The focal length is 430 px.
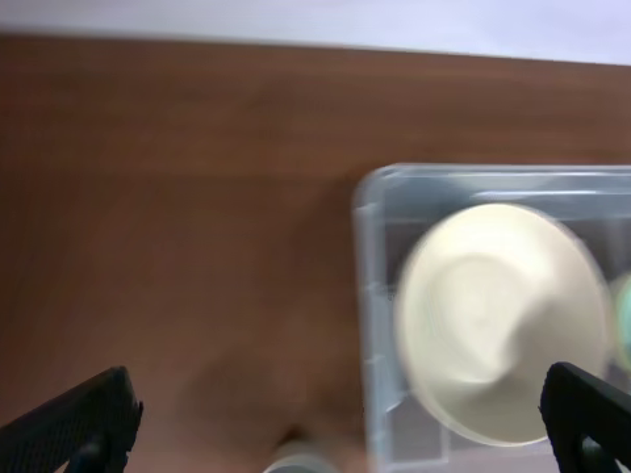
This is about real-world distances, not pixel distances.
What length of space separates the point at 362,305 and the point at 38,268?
1.041 feet

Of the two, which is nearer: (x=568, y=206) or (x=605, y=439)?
(x=605, y=439)

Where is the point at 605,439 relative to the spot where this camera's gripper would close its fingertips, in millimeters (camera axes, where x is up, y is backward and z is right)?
(-2, 24, 45)

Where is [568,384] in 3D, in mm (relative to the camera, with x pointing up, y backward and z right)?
(-30, -83, 51)

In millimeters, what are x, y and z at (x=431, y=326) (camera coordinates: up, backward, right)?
(-84, -392, 109)

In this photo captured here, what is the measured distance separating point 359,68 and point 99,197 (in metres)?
0.304

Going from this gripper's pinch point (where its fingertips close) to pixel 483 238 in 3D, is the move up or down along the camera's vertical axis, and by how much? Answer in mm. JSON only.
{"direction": "up", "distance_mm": 32}

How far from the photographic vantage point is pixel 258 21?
0.442 m

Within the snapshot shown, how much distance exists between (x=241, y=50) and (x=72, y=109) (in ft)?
0.605

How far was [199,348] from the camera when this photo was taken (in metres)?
0.421

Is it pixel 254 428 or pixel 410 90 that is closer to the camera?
pixel 254 428

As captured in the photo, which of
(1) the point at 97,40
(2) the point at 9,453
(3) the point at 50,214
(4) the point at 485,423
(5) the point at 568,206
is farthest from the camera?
(1) the point at 97,40

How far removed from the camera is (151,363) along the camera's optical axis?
418 mm

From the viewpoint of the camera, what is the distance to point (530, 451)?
41.0 centimetres

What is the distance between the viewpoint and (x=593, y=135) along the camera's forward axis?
0.464 metres

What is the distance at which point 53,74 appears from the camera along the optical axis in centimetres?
46.1

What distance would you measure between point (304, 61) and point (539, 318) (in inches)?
14.36

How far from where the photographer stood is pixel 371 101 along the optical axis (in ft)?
1.522

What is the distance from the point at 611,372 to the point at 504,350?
0.129m

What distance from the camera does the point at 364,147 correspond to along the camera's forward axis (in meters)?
0.455

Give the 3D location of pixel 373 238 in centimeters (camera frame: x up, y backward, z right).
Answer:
(-0.1, -31.2, 4.4)

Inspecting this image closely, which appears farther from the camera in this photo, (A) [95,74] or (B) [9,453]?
(A) [95,74]

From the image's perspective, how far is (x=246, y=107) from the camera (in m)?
0.460

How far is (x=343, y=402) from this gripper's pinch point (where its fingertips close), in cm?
34.5

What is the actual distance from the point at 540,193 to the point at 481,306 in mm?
119

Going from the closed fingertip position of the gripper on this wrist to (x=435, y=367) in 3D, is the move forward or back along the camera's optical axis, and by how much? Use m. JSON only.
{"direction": "forward", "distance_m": 0.285}

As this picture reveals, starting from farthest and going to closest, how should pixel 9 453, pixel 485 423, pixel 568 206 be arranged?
pixel 568 206
pixel 485 423
pixel 9 453
